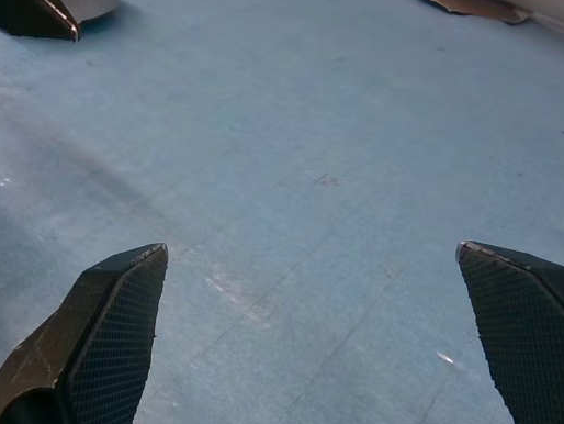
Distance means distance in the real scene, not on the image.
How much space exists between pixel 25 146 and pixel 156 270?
0.19 meters

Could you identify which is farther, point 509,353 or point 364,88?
point 364,88

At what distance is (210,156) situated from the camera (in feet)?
0.83

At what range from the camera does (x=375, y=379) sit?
17.6 cm

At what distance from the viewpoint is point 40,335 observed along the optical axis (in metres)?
0.07

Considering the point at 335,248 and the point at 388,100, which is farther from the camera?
the point at 388,100

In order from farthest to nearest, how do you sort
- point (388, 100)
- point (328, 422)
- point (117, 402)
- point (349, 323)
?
1. point (388, 100)
2. point (349, 323)
3. point (328, 422)
4. point (117, 402)

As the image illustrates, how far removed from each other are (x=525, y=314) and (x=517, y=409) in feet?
0.06

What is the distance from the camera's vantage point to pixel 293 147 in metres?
0.27

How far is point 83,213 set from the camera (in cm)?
21.0

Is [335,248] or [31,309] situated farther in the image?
[335,248]

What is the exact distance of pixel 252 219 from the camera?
0.22 m

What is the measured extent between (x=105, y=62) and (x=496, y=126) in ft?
0.95

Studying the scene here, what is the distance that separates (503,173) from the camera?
286 mm

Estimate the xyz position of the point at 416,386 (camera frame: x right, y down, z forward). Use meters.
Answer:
(0.054, 0.070, 0.177)

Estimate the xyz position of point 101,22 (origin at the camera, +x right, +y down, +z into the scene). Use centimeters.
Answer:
(-14.6, -15.3, 34.1)

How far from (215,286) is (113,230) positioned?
0.191ft

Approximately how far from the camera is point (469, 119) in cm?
32.5

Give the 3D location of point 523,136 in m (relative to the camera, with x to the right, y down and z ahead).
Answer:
(0.177, -0.055, 0.320)

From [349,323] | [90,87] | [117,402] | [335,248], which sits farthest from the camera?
[90,87]

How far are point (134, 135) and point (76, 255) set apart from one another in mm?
93

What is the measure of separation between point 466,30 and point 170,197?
36.1cm

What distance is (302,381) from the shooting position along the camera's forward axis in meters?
0.17
